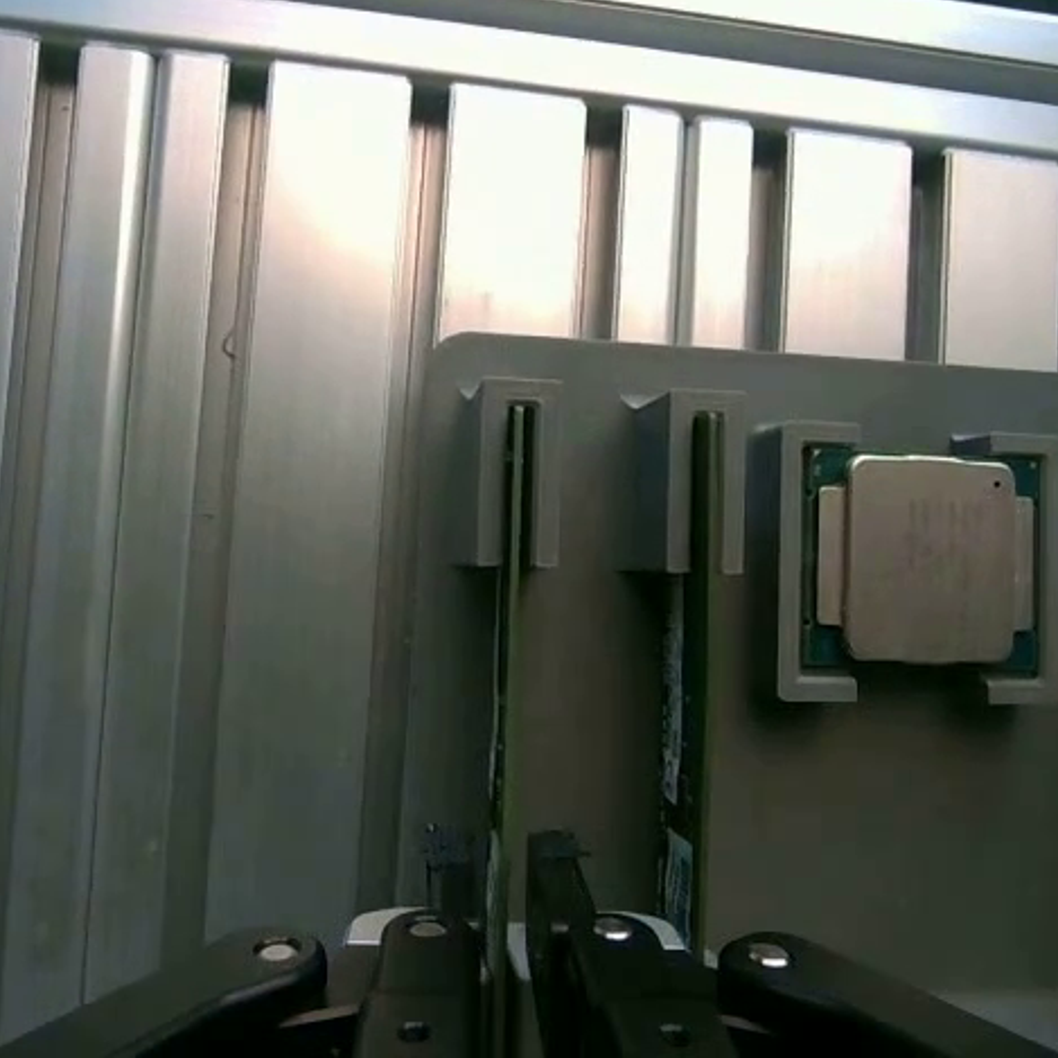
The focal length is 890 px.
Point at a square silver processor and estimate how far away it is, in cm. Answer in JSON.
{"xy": [923, 583], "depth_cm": 18.2}
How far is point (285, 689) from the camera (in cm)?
18.7
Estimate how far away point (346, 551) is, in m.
0.190
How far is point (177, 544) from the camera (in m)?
0.187
